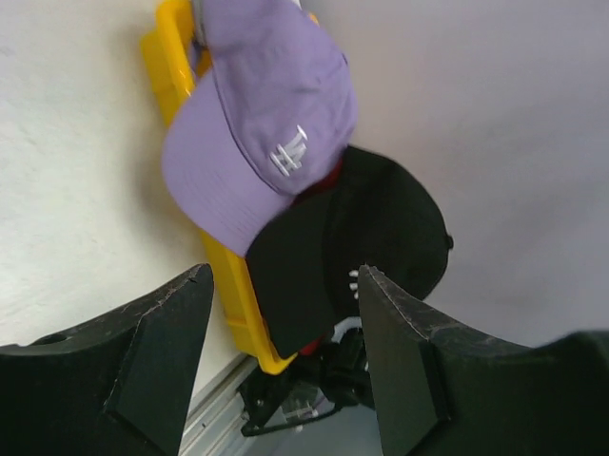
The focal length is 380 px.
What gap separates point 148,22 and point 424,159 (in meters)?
0.436

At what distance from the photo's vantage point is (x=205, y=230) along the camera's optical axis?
0.312 meters

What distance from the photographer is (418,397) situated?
0.074 m

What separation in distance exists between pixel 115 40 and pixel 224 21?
3.99 inches

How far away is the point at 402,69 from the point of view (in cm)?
56.2

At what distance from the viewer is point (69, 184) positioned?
294mm

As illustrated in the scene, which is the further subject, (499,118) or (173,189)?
(499,118)

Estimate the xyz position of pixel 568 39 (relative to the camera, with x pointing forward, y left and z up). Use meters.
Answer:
(0.452, -0.331, 0.235)

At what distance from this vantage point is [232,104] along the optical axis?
315mm

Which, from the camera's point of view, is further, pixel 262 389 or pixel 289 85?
pixel 262 389

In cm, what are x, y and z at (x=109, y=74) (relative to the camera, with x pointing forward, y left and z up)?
(32.1, 16.2, 13.6)

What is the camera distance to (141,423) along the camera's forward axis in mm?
85

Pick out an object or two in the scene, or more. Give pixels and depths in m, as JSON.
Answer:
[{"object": "black hat", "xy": [370, 238], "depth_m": 0.364}, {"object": "lavender hat", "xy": [257, 114], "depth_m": 0.315}]

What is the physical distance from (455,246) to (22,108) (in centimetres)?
60.9

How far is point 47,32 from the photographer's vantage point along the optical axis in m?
0.282

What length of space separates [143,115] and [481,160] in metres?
0.471

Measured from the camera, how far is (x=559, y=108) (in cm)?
48.2

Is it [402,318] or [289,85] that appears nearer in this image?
[402,318]
